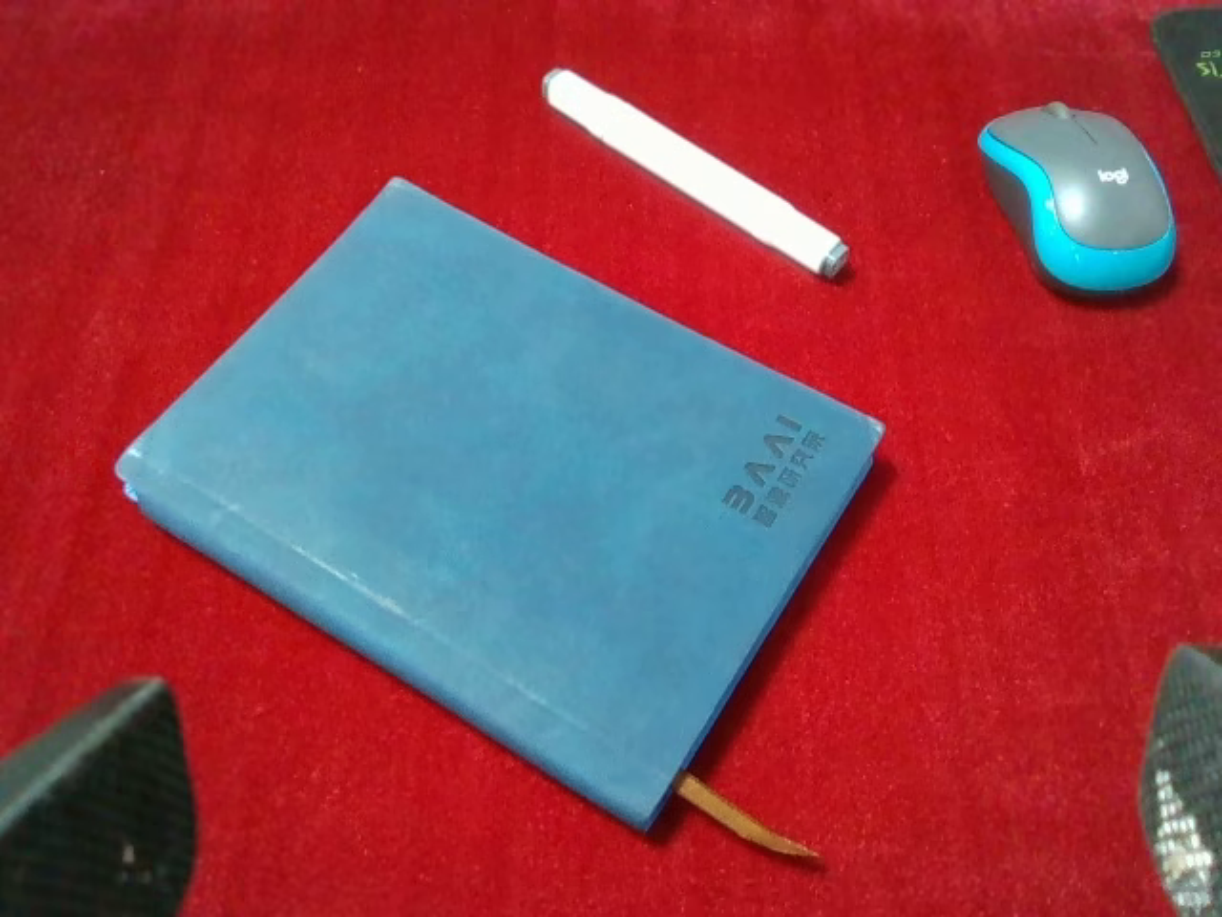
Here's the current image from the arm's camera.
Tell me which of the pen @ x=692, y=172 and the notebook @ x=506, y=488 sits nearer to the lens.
notebook
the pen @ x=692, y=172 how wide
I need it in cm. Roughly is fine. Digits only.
2
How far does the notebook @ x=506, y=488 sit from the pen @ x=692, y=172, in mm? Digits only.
165
